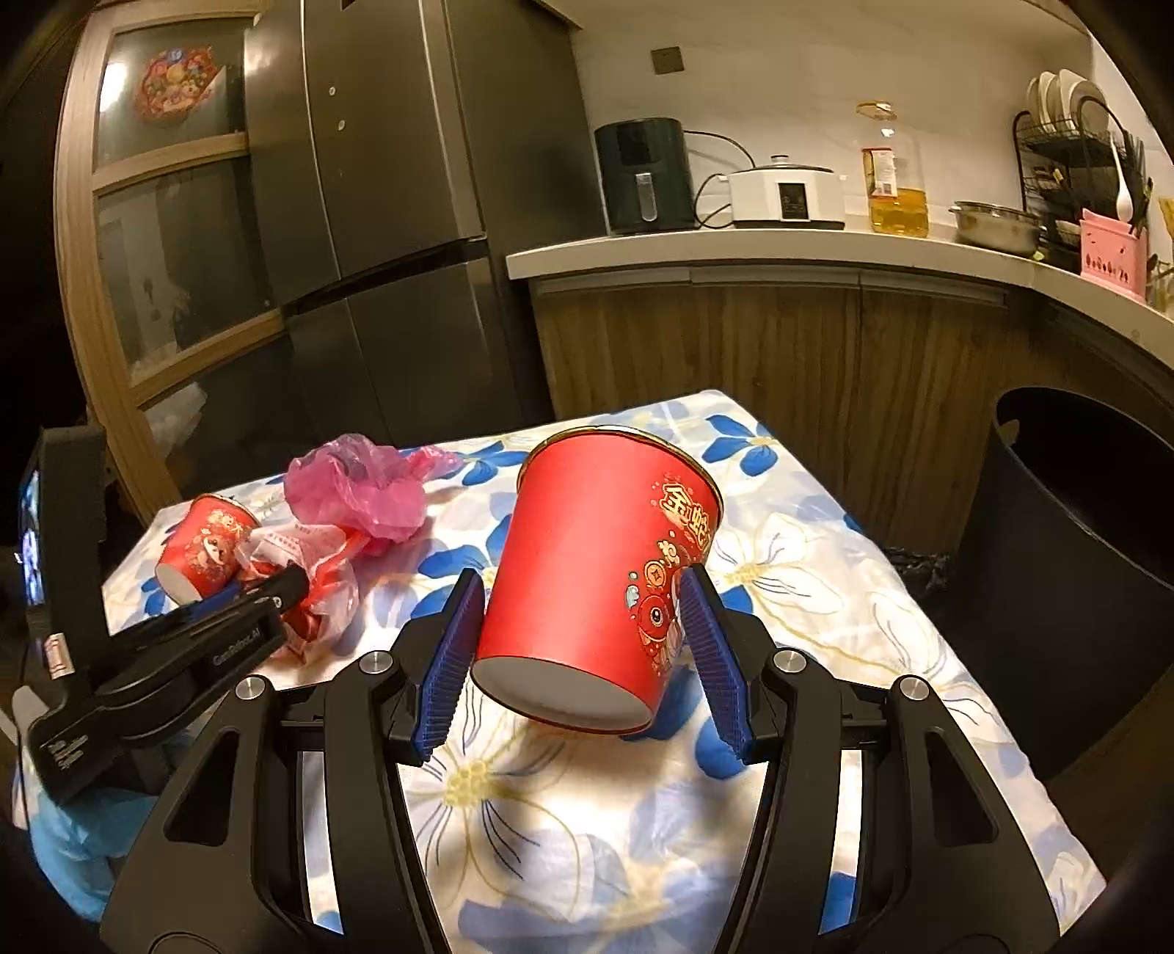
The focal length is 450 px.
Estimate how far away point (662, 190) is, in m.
0.86
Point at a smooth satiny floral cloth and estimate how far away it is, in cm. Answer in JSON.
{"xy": [564, 842], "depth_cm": 11.1}
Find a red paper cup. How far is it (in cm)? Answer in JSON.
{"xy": [580, 634], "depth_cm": 9.5}
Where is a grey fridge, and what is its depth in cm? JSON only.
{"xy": [422, 140], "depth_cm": 58.5}
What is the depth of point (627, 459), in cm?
13.3
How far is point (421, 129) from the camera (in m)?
0.57
